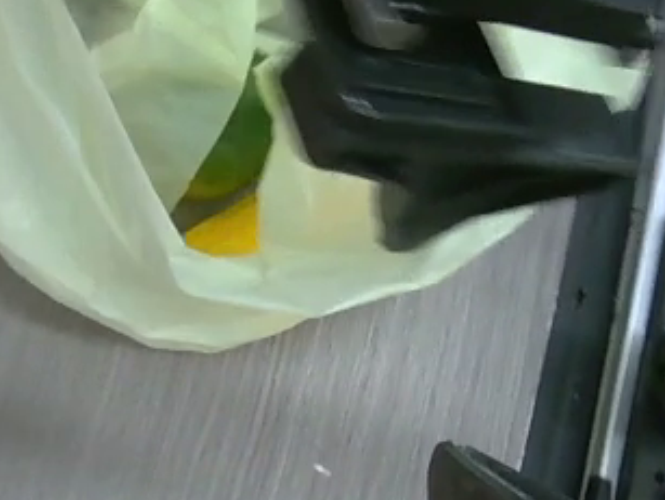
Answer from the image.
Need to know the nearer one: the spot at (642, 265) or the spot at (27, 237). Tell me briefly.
The spot at (27, 237), it seems.
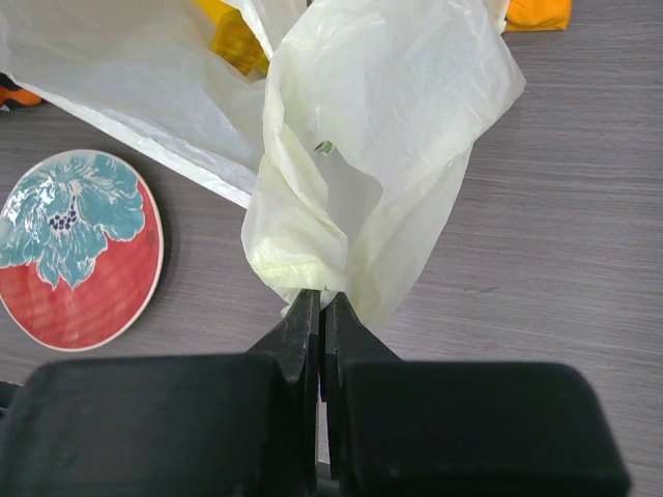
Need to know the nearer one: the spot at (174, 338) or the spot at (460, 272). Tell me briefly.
The spot at (460, 272), it seems.
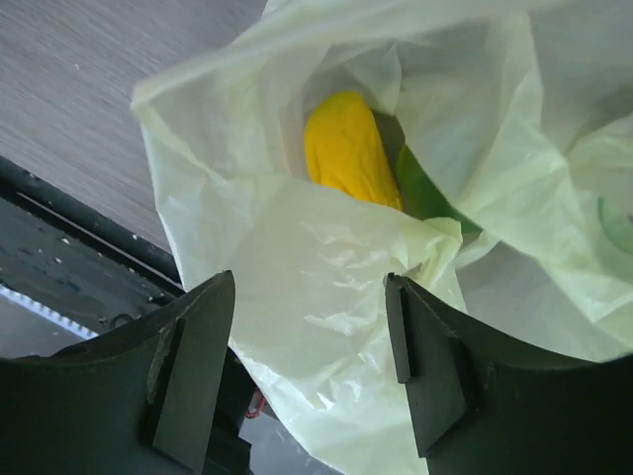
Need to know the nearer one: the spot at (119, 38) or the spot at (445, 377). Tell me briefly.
The spot at (445, 377), it seems.
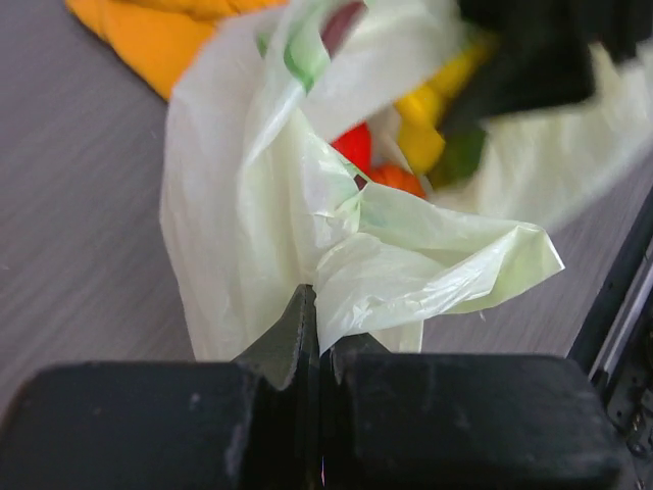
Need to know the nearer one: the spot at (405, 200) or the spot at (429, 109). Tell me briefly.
The spot at (405, 200), it seems.
